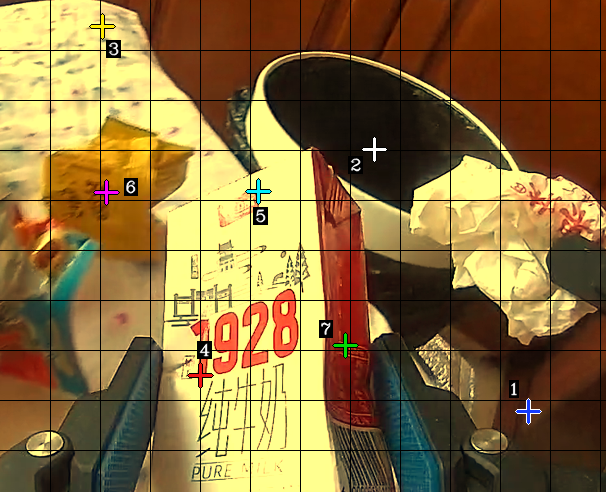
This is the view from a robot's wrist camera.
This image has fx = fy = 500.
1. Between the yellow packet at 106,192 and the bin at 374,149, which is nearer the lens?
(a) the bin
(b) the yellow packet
b
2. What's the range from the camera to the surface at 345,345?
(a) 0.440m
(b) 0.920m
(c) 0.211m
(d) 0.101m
d
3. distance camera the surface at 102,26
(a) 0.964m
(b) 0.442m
b
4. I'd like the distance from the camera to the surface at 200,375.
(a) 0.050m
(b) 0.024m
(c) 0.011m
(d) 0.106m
d
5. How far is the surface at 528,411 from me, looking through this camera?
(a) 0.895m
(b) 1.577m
a
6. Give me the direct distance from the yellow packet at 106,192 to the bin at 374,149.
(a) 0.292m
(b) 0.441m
a
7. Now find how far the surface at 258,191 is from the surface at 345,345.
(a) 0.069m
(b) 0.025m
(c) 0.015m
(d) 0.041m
d
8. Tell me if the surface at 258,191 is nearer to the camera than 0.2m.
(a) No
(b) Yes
b
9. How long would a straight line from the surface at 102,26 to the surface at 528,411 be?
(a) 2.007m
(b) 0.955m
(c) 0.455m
b
